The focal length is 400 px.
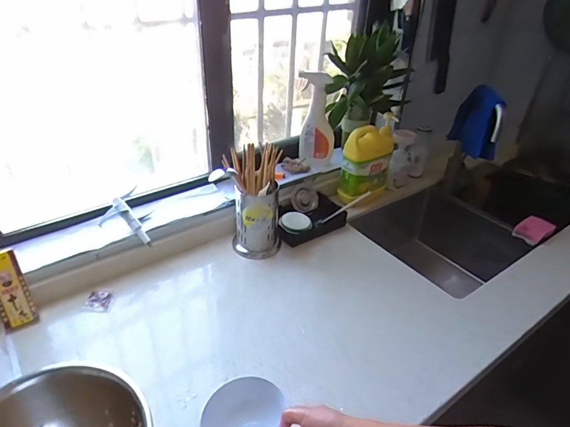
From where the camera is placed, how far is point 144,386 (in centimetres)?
135.7

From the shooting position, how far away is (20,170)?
3.421 ft

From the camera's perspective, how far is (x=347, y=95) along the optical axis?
1.11m

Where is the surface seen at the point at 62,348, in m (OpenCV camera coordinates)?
(-0.694, 0.420, 1.209)

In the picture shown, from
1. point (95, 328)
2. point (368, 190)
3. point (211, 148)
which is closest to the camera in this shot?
point (211, 148)

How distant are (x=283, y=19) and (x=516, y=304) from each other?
0.91 metres

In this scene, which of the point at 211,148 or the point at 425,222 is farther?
the point at 425,222

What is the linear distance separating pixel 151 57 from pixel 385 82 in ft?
2.02

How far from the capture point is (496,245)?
1388 mm

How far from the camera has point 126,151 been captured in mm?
1113

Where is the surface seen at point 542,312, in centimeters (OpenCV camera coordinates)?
(55.5, 21.3, 88.9)

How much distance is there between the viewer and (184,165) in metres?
1.15

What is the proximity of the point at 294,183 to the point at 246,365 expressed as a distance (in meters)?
0.55

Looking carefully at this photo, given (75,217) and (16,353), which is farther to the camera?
(75,217)

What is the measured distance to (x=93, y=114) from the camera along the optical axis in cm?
102.8

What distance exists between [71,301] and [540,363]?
129.8cm

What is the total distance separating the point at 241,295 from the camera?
847mm

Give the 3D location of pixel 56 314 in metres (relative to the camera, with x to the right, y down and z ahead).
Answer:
(-0.461, 0.203, 0.783)

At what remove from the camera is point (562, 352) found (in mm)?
1199

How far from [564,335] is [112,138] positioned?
1.40 metres

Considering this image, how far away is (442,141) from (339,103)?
39.9 centimetres

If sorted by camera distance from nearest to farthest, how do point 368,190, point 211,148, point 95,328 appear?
point 211,148 < point 368,190 < point 95,328
